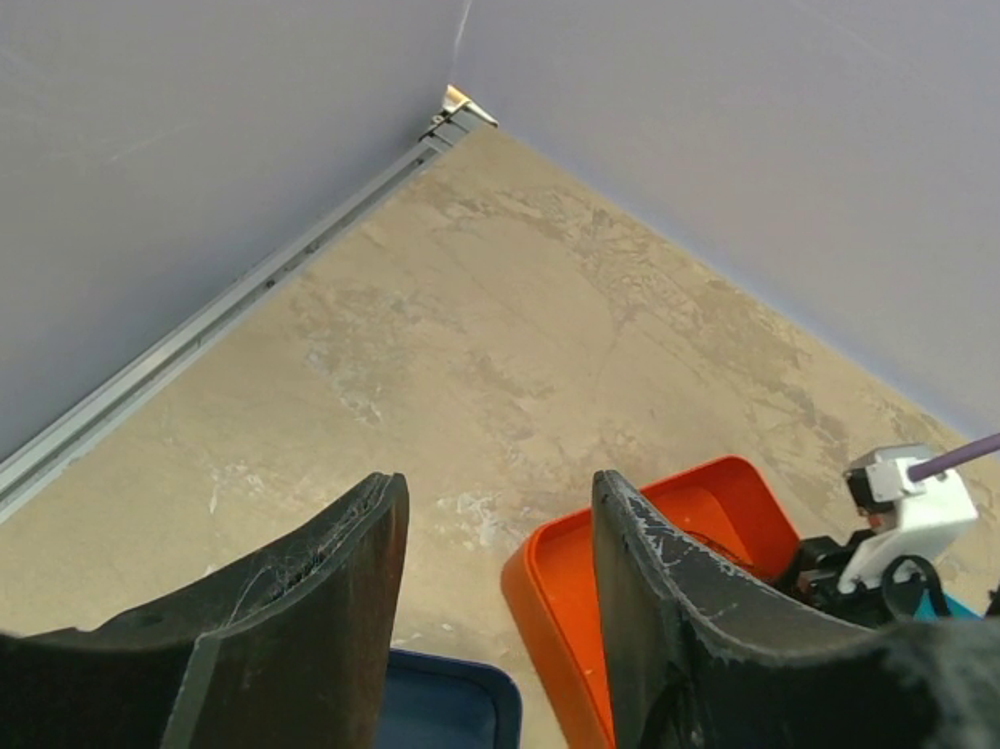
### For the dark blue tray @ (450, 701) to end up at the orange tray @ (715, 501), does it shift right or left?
right

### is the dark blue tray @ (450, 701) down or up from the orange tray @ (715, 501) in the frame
down

